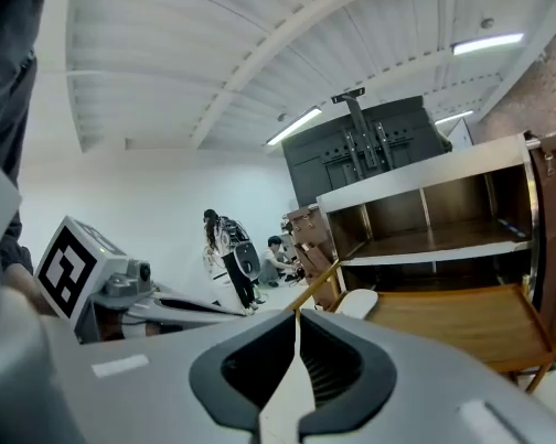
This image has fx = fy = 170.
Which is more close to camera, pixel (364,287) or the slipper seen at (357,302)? slipper seen at (357,302)
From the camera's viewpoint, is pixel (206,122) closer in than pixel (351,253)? No.
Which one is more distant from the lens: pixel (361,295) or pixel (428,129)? pixel (428,129)
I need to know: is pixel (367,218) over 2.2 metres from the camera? No.
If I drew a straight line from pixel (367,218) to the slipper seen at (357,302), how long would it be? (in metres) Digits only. 0.613
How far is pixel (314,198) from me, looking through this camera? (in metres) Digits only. 1.243
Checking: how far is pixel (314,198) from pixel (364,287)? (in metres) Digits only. 0.719
